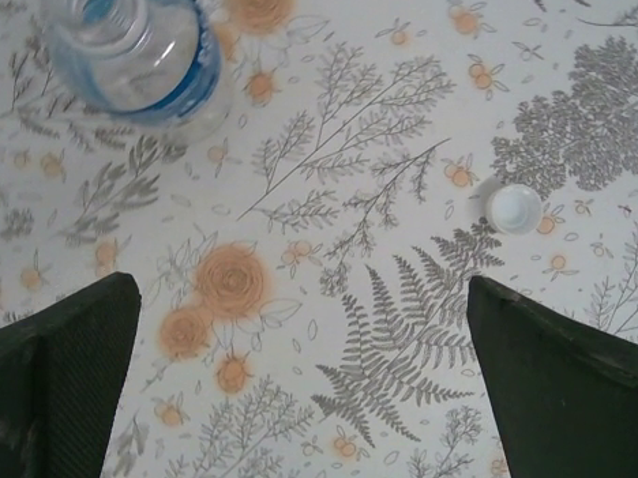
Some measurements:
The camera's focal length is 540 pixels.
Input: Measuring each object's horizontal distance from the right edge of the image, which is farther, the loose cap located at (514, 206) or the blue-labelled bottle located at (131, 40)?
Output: The blue-labelled bottle
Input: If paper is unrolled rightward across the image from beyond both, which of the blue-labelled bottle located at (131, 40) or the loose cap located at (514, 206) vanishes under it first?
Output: The blue-labelled bottle
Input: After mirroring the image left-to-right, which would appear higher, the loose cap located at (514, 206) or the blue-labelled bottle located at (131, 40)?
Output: The blue-labelled bottle
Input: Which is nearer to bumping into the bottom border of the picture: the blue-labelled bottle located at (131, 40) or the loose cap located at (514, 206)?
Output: The loose cap
